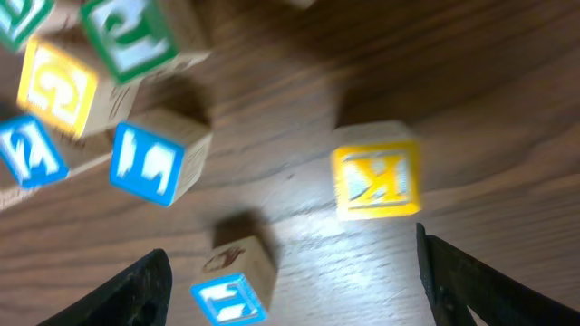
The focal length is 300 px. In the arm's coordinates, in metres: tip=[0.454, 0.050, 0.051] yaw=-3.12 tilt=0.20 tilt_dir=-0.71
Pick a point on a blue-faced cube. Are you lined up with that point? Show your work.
Blue-faced cube: pixel (232, 290)
Spot straight below the gripper: (304, 197)
Gap right in the picture ≈ -0.031 m
Gap up in the picture ≈ -0.038 m
Picture right, in the arm's axes = (cos(yaw), sin(yaw)) = (cos(-3.12), sin(-3.12)) = (-1.000, -0.022)
Picture up, in the arm's axes = (-sin(yaw), cos(yaw)) = (0.022, -1.000)
Move = gap right × picture right + gap up × picture up = -0.031 × (-1.000, -0.022) + (-0.038) × (0.022, -1.000) = (0.030, 0.039) m
New position = tip + move = (0.454, 0.050) + (0.030, 0.039) = (0.484, 0.089) m
Distance to move = √(0.030² + 0.039²) = 0.049 m
Lined up (within 0.02 m)? 0.049 ≥ 0.02, so no
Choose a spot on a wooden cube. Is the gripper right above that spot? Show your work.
Wooden cube: pixel (148, 36)
Spot straight below the gripper: (304, 197)
Gap right in the picture ≈ -0.054 m
Gap up in the picture ≈ 0.072 m
Picture right, in the arm's axes = (cos(yaw), sin(yaw)) = (cos(-3.12), sin(-3.12)) = (-1.000, -0.022)
Picture up, in the arm's axes = (-sin(yaw), cos(yaw)) = (0.022, -1.000)
Move = gap right × picture right + gap up × picture up = -0.054 × (-1.000, -0.022) + 0.072 × (0.022, -1.000) = (0.056, -0.071) m
New position = tip + move = (0.454, 0.050) + (0.056, -0.071) = (0.510, -0.021) m
Distance to move = √(0.056² + (-0.071)²) = 0.090 m
Lined up (within 0.02 m)? 0.090 ≥ 0.02, so no
